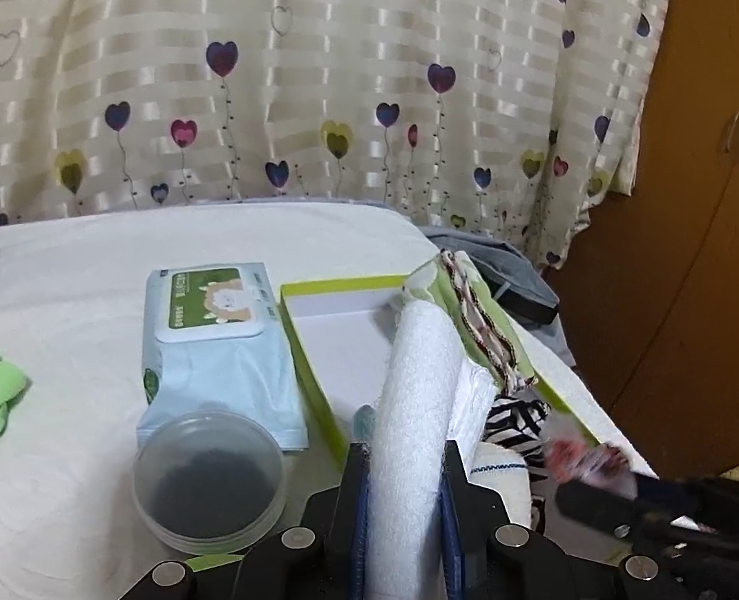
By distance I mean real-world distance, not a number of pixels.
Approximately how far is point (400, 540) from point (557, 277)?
1.147 meters

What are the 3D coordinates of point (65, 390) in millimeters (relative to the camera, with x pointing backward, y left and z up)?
(-243, 220, -57)

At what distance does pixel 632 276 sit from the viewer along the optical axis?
0.890m

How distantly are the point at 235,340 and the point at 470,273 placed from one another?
6.54 inches

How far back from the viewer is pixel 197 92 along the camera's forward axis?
61.0cm

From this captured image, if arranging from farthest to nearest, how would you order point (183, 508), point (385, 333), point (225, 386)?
point (385, 333), point (225, 386), point (183, 508)

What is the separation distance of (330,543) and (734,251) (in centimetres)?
94.7

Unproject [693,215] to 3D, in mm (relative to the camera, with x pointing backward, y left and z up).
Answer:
(-718, -696, 208)

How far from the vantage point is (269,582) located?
0.061 m

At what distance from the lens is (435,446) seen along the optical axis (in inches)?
4.06

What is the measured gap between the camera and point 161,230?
0.455 metres

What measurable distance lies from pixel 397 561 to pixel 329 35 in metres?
0.752

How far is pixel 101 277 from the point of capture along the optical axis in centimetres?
36.4

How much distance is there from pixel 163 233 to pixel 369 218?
26.7 centimetres

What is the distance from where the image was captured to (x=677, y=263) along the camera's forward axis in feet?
2.526

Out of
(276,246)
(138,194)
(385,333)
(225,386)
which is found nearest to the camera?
(225,386)

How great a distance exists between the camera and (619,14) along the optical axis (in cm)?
66.6

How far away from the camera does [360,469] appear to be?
10.0 centimetres

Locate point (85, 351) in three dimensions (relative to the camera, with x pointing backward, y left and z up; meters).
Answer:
(-0.279, 0.223, -0.033)

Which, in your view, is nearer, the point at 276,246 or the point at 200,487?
the point at 200,487

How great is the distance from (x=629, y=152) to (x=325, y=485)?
1.006 m

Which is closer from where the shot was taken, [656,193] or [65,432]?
[65,432]
